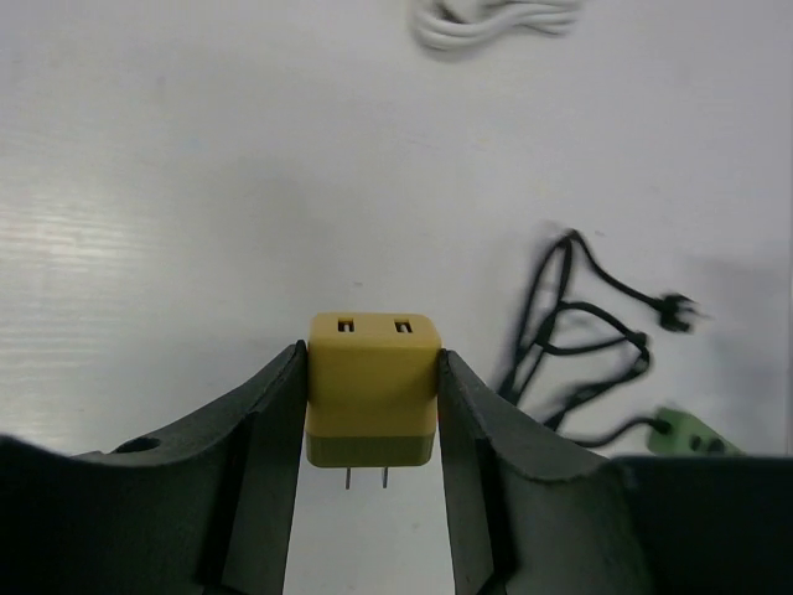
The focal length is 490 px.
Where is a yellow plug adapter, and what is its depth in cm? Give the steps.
Location: (373, 362)
Edge pixels: (370, 466), (375, 313)
Size in the image = √((375 - 370)² + (466 - 313)²) = 153 px
True size ≈ 4.8 cm
Distance from the camera = focal length × true size / size in the image = 490 × 4.8 / 153 = 15.4 cm
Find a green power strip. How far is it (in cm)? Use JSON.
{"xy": [689, 439], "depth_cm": 45.9}
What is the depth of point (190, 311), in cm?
27.7
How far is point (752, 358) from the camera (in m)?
0.57
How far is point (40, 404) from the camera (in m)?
0.24
